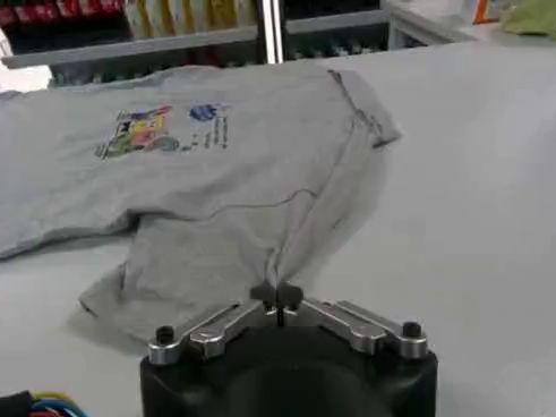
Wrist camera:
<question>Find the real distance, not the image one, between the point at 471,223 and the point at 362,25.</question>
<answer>~120.9 centimeters</answer>
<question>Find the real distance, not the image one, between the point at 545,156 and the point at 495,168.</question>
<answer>~4.8 centimeters</answer>
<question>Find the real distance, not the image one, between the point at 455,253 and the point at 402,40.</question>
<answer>~108.3 centimeters</answer>
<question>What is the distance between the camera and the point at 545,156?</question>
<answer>~33.8 centimeters</answer>
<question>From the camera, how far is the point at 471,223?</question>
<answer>~28.4 centimeters</answer>
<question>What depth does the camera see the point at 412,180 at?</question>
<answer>~33.1 centimeters</answer>
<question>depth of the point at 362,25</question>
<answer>~130.1 centimeters</answer>
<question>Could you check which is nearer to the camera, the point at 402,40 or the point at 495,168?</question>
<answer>The point at 495,168</answer>
